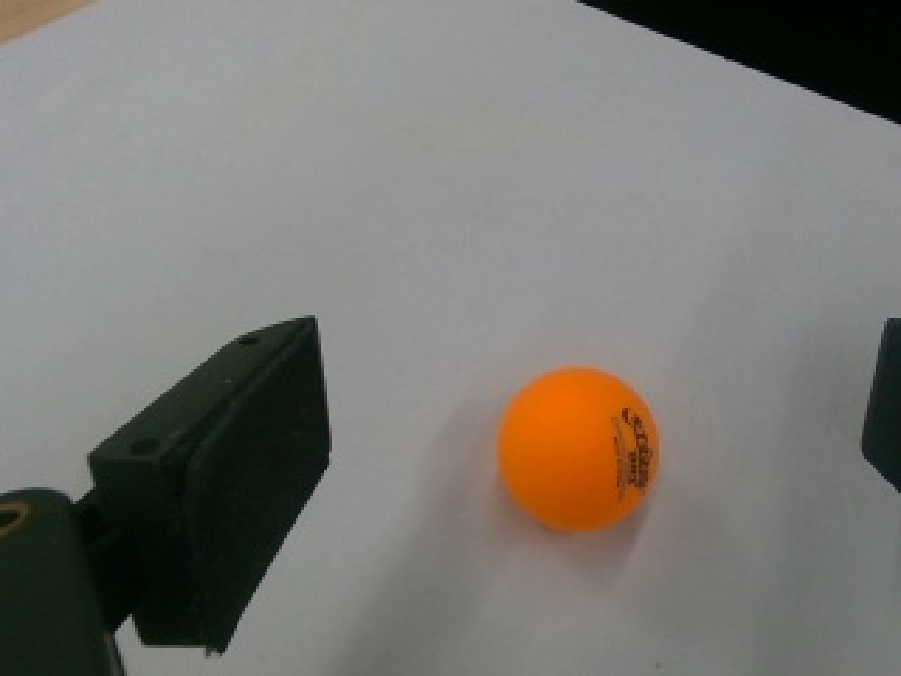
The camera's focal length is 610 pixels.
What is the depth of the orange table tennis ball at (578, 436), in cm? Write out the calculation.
True size ≈ 3.7 cm
Opposite edges: (578, 367), (578, 528)
Size in pixels = 528 − 367 = 161 px
Distance = focal length × true size ÷ size in pixels = 610 × 3.7 ÷ 161 = 14.0 cm
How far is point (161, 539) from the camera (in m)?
0.064
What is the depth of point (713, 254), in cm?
22.6
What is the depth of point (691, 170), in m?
0.251
